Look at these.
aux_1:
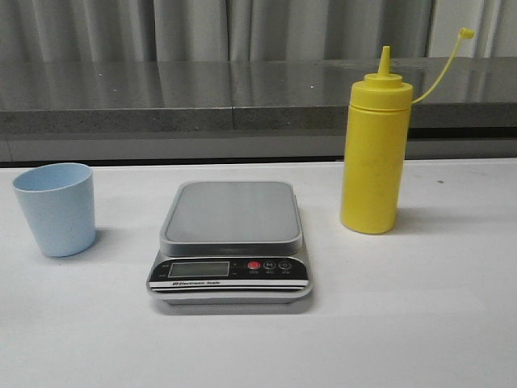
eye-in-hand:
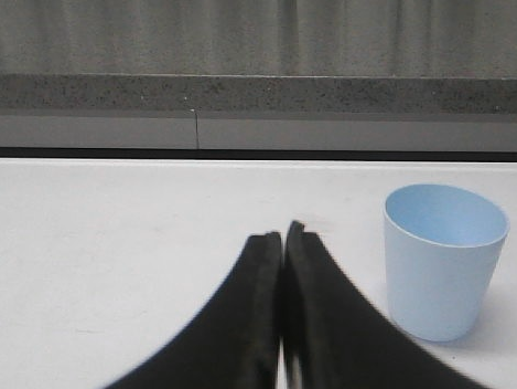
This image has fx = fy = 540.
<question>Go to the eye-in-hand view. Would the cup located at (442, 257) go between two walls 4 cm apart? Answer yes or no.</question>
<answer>No.</answer>
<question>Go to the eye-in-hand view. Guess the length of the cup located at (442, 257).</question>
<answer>10.3 cm.</answer>
